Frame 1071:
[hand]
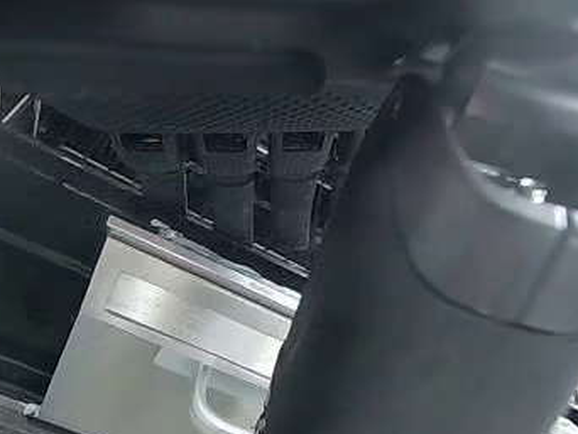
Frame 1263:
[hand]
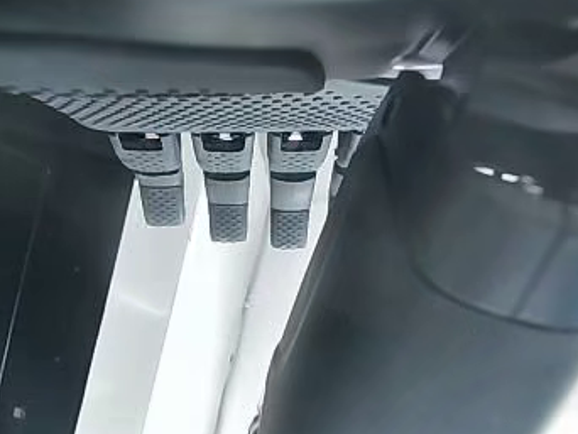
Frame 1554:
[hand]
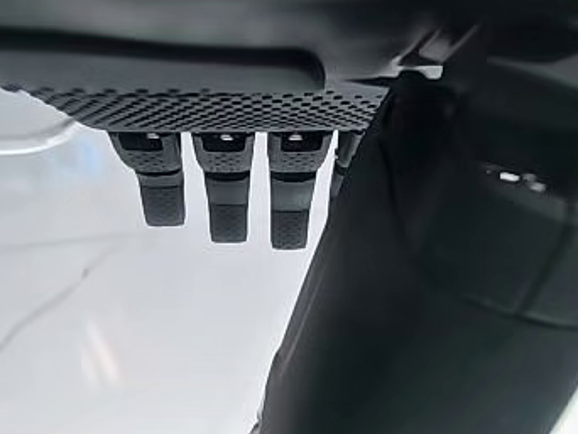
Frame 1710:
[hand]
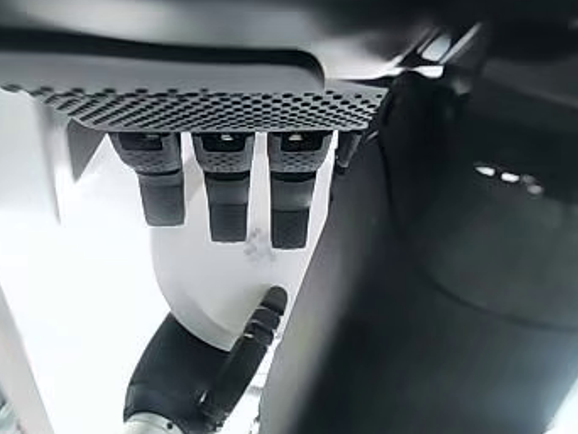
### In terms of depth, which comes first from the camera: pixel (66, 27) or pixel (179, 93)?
Pixel (66, 27).

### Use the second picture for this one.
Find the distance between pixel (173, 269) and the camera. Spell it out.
Two hundred ninety millimetres.

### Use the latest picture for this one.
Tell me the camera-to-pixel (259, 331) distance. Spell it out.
Three hundred eighty-six millimetres.

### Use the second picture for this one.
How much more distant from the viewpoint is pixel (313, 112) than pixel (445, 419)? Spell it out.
Forty-eight millimetres.

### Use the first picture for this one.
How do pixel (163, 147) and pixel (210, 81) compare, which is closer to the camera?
Pixel (210, 81).

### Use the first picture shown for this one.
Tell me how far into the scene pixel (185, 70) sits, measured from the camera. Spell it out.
Sixty-four millimetres.

